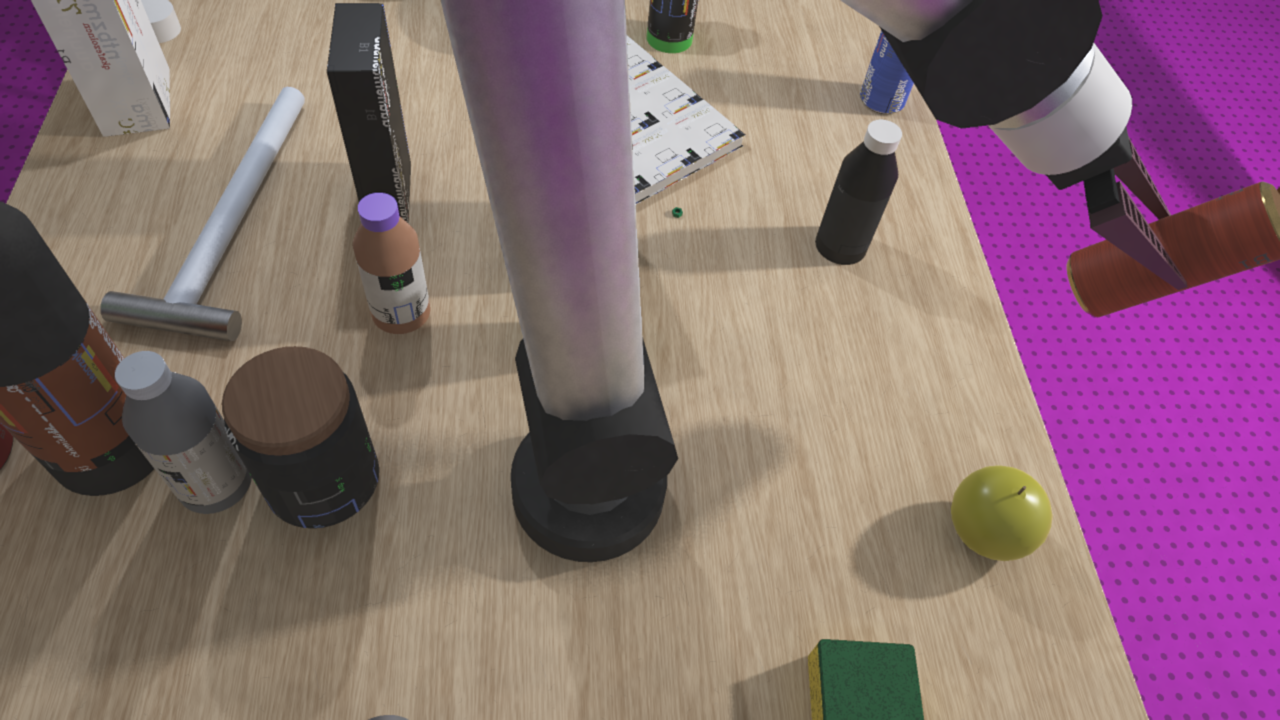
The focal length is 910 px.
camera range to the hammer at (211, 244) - 82.3 cm
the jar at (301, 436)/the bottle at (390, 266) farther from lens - the bottle
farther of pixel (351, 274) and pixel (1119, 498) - pixel (1119, 498)
